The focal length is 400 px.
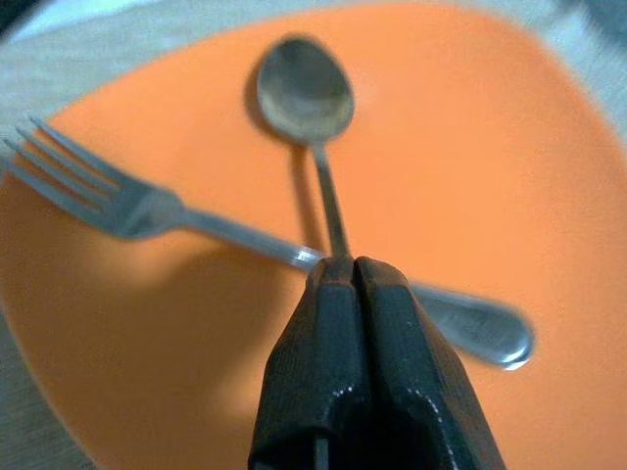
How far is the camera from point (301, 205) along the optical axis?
147 mm

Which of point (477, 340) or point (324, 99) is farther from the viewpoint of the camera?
point (324, 99)

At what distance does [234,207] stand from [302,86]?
63 mm

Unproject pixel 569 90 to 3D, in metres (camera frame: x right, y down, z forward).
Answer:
(0.119, -0.072, 0.184)

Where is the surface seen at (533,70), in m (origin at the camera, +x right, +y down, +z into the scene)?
(0.103, -0.082, 0.186)

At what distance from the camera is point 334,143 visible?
0.159 m

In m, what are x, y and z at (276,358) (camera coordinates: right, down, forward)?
(-0.007, 0.020, 0.067)

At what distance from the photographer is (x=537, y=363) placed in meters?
0.132

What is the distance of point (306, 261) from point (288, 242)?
0.033ft

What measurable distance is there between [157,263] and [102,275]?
1.7 cm

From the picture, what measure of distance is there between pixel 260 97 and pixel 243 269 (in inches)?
2.98

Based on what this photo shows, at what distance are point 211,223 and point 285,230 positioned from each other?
2.6cm

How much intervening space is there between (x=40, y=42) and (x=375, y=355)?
8.86 inches

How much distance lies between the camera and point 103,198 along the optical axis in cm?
13.5

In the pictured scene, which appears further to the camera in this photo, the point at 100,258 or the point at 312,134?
the point at 312,134

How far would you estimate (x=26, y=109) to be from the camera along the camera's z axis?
159mm

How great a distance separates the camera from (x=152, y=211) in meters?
0.135

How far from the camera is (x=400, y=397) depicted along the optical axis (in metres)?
0.058

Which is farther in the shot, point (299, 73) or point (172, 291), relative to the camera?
point (299, 73)

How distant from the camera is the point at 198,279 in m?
0.129

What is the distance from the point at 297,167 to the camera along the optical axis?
0.153 meters
